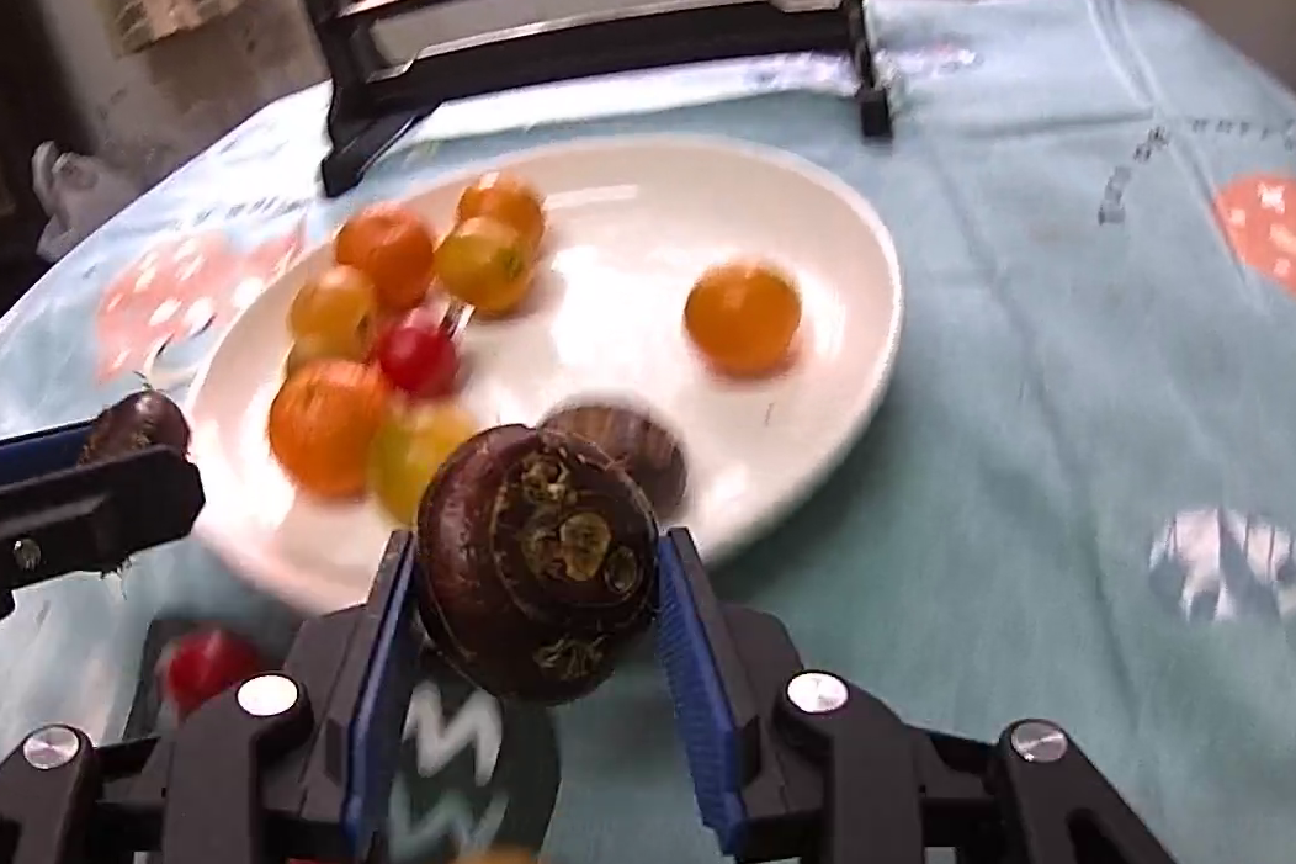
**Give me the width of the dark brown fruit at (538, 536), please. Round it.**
0.03 meters.

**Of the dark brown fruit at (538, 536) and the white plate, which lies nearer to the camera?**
The dark brown fruit.

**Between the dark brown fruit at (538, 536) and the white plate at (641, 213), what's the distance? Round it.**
0.25 meters.

